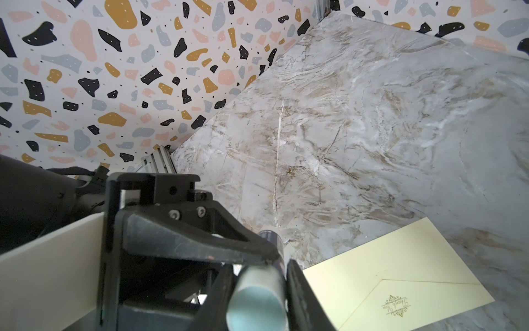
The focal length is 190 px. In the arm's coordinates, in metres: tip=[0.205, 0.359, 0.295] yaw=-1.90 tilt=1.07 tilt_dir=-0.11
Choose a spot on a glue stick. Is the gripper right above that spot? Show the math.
Glue stick: pixel (258, 298)
Spot straight below the gripper: (258, 270)
Error right in the picture ~ 0.007 m
Error up in the picture ~ -0.010 m
Picture right, in the arm's axes = (cos(yaw), sin(yaw)) = (cos(-1.90), sin(-1.90)) = (-0.323, -0.946)
Picture up, in the arm's axes = (-sin(yaw), cos(yaw)) = (0.946, -0.323)
Move = error right * picture right + error up * picture up = 0.007 * (-0.323, -0.946) + (-0.010) * (0.946, -0.323) = (-0.012, -0.003) m
New position = tip + move = (0.205, 0.359) + (-0.012, -0.003) = (0.193, 0.356) m
Length of the move = sqrt((-0.012)**2 + (-0.003)**2) = 0.012 m
Lined up (within 0.02 m)? 0.012 < 0.02, so yes
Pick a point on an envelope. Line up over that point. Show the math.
Envelope: pixel (401, 272)
Spot straight below the gripper: (258, 270)
Error right in the picture ~ 0.120 m
Error up in the picture ~ 0.009 m
Picture right, in the arm's axes = (cos(yaw), sin(yaw)) = (cos(-1.90), sin(-1.90)) = (-0.323, -0.946)
Picture up, in the arm's axes = (-sin(yaw), cos(yaw)) = (0.946, -0.323)
Move = error right * picture right + error up * picture up = 0.120 * (-0.323, -0.946) + 0.009 * (0.946, -0.323) = (-0.030, -0.116) m
New position = tip + move = (0.205, 0.359) + (-0.030, -0.116) = (0.175, 0.243) m
Length of the move = sqrt((-0.030)**2 + (-0.116)**2) = 0.120 m
Lined up already (within 0.02 m)? 0.120 >= 0.02, so no
